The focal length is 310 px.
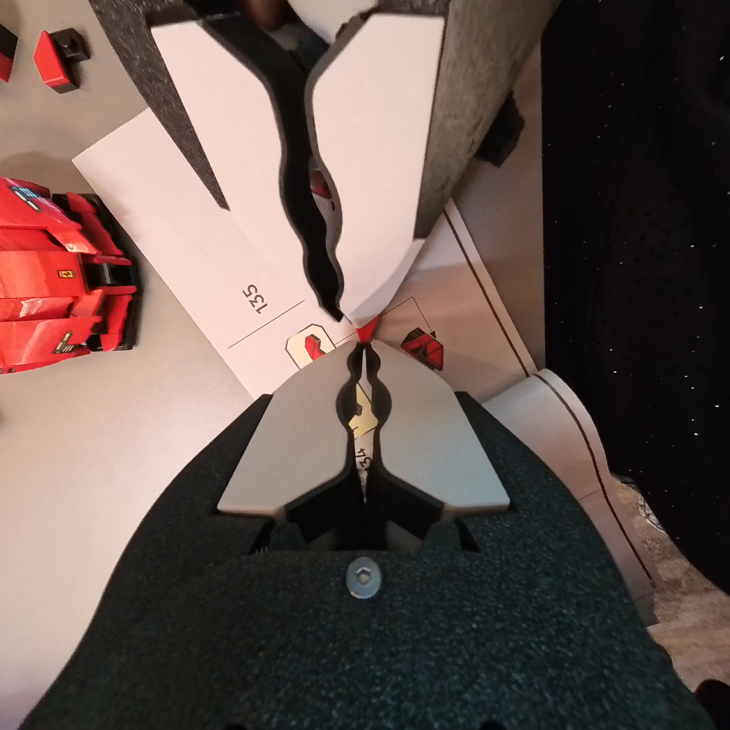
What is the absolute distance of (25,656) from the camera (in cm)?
17.8

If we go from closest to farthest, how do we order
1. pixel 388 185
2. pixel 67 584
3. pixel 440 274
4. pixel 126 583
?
1. pixel 126 583
2. pixel 388 185
3. pixel 440 274
4. pixel 67 584

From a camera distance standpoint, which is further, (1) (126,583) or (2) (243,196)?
(2) (243,196)

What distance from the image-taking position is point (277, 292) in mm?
140

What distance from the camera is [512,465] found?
0.237 ft

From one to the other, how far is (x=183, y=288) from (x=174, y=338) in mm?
24

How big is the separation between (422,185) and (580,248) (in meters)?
0.114

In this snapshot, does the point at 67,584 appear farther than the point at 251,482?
Yes

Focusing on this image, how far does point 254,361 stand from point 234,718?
4.86 inches

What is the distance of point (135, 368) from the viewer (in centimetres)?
14.5

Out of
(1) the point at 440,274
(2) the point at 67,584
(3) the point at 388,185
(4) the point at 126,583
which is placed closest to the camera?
(4) the point at 126,583

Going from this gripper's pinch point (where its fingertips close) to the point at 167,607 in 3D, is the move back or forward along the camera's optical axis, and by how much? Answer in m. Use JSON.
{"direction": "back", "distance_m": 0.097}

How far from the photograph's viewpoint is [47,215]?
10.9cm

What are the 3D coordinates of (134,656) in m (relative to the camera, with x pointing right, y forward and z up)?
(-0.032, 0.042, -0.040)

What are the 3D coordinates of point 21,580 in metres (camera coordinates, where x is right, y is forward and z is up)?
(-0.187, 0.166, -0.117)

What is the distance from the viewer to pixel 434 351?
0.488 ft

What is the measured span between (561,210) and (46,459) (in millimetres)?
276

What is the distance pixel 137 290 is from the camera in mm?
137

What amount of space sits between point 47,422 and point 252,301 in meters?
0.117

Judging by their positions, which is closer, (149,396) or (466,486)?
(466,486)

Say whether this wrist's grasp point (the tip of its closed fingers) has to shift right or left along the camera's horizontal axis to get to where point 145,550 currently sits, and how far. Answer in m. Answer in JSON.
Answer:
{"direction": "left", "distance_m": 0.041}

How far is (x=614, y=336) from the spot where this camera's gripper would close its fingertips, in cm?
12.3

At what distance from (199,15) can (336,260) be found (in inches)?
2.25

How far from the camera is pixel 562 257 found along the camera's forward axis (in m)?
0.146

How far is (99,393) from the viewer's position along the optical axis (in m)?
0.146

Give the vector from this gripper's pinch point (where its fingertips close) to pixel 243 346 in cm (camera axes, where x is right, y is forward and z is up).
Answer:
(-5.7, 0.0, 0.0)

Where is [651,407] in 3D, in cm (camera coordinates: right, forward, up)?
(14.2, 15.1, -2.1)
